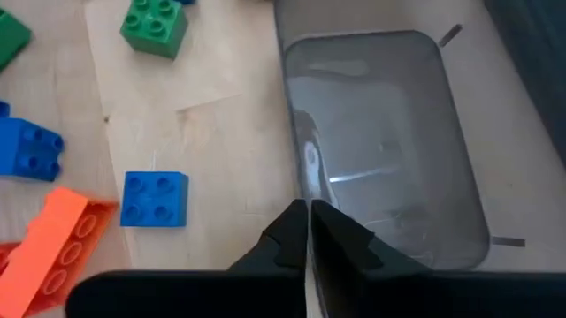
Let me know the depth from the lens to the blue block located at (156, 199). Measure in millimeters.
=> around 163 millimeters
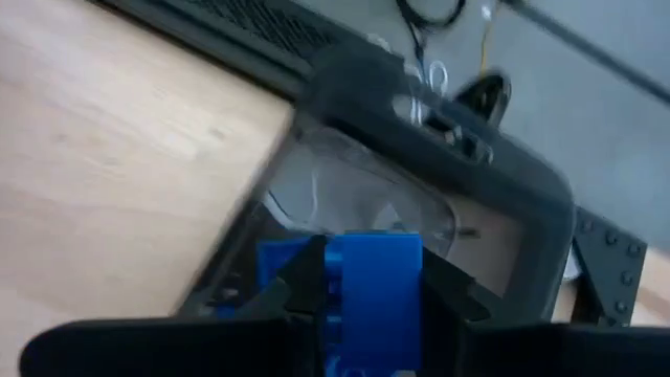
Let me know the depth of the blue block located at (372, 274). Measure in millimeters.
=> around 80 millimeters
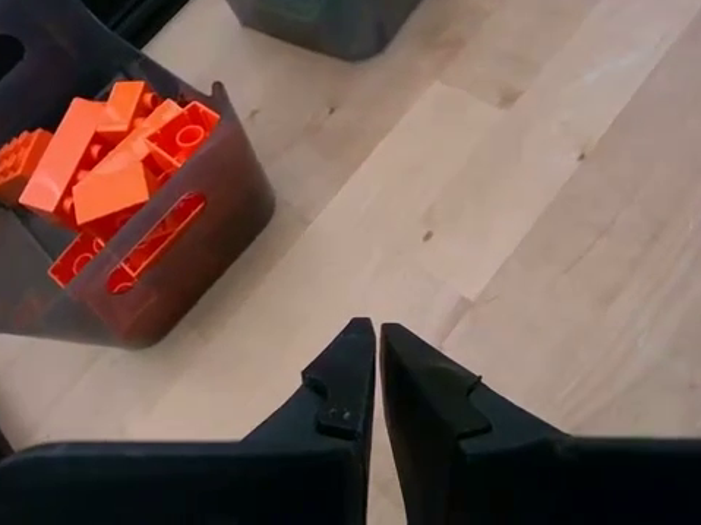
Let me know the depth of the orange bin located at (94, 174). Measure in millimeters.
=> around 198 millimeters
